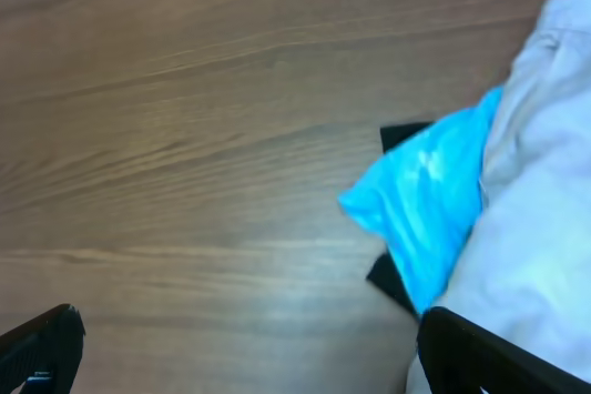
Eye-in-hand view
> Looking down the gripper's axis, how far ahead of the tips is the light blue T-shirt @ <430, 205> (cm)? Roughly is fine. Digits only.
21
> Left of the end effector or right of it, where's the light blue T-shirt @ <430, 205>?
right
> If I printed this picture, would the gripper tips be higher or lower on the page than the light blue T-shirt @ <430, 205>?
lower
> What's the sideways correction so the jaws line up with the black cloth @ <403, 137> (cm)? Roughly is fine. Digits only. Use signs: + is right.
15
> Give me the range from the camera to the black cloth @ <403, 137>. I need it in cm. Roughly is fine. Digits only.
35
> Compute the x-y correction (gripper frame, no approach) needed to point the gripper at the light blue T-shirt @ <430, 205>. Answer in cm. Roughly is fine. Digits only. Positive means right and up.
[16, -7]
